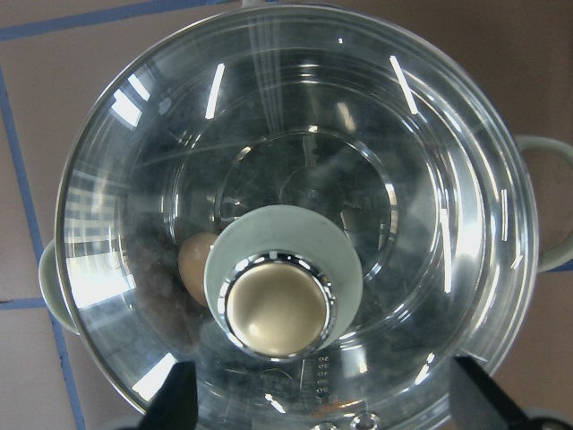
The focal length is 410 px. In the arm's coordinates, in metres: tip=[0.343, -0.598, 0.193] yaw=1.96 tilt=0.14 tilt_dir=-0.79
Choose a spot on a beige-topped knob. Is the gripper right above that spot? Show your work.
Beige-topped knob: at (277, 313)
Spot straight below the gripper: (333, 251)
Error right in the picture ≈ -0.014 m
Error up in the picture ≈ 0.025 m (measured in the arm's xy plane; from this camera angle, the point appears below the landing spot)
Picture right, in the arm's axes = (cos(yaw), sin(yaw)) = (cos(1.96), sin(1.96)) = (-0.379, 0.925)
Picture up, in the arm's axes = (-sin(yaw), cos(yaw)) = (-0.925, -0.379)
Move = error right × picture right + error up × picture up = -0.014 × (-0.379, 0.925) + 0.025 × (-0.925, -0.379) = (-0.018, -0.022) m
Goal = tip + move = (0.343, -0.598) + (-0.018, -0.022) = (0.325, -0.620) m
Distance to move = √((-0.018)² + (-0.022)²) = 0.028 m
Lined up (within 0.02 m)? 0.028 ≥ 0.02, so no
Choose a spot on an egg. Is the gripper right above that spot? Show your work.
Egg: at (195, 248)
Spot straight below the gripper: (333, 251)
Error right in the picture ≈ -0.091 m
Error up in the picture ≈ 0.018 m
Picture right, in the arm's axes = (cos(yaw), sin(yaw)) = (cos(1.96), sin(1.96)) = (-0.379, 0.925)
Picture up, in the arm's axes = (-sin(yaw), cos(yaw)) = (-0.925, -0.379)
Move = error right × picture right + error up × picture up = -0.091 × (-0.379, 0.925) + 0.018 × (-0.925, -0.379) = (0.018, -0.091) m
Goal = tip + move = (0.343, -0.598) + (0.018, -0.091) = (0.361, -0.689) m
Distance to move = √(0.018² + (-0.091)²) = 0.093 m
Lined up (within 0.02 m)? 0.093 ≥ 0.02, so no
